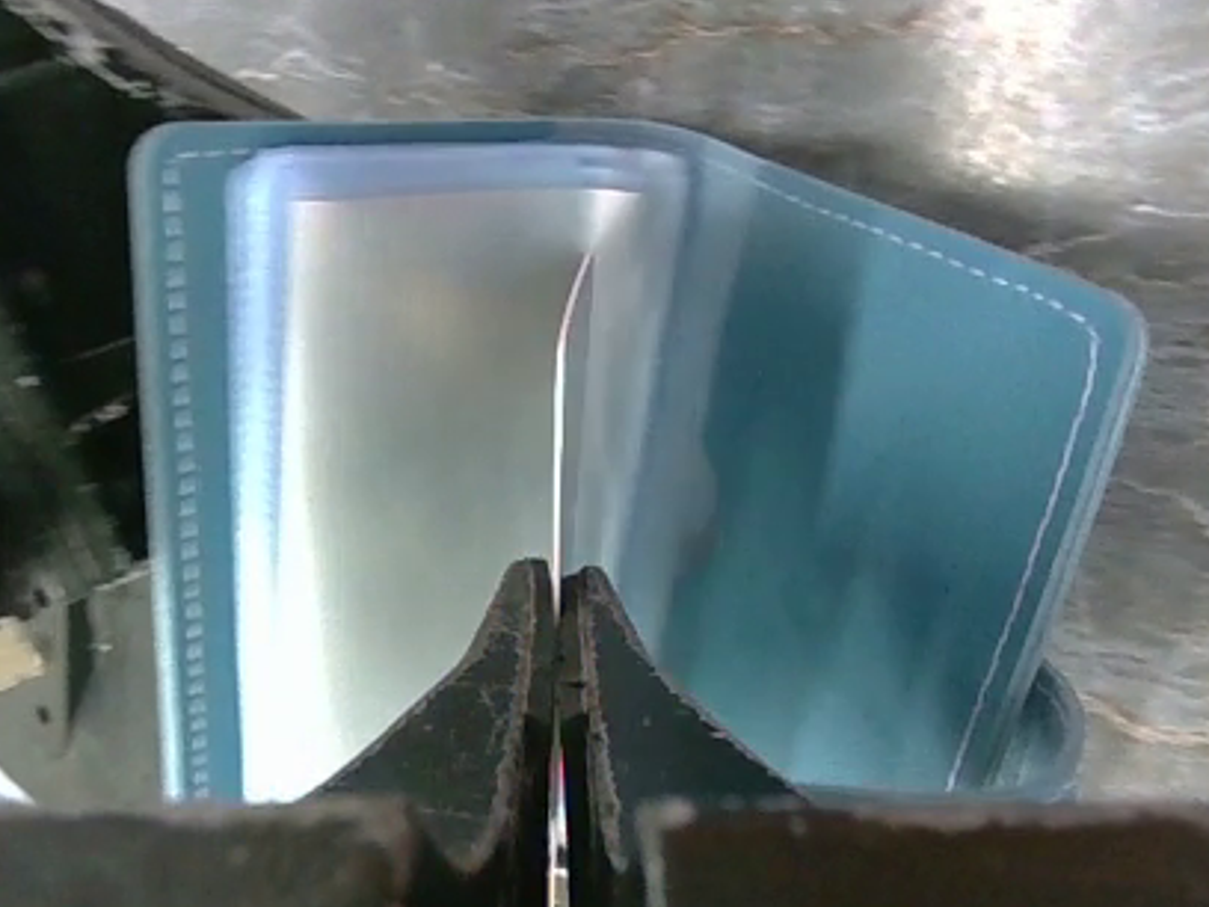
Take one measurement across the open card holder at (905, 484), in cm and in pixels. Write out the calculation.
Actual size: about 10.7 cm
Opposite edges: (152, 463), (1115, 450)
Apparent size = sqrt((1115 - 152)^2 + (463 - 450)^2) = 963 px
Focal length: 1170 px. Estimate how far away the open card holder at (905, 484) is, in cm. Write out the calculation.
Depth = focal length * actual size / apparent size = 1170 * 10.7 / 963 = 13.0 cm
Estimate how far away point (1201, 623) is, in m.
0.14
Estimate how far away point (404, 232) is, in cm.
14.7
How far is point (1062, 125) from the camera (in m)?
0.14
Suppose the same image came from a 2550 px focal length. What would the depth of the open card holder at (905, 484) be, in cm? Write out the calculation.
Depth = focal length * actual size / apparent size = 2550 * 10.7 / 963 = 28.3 cm
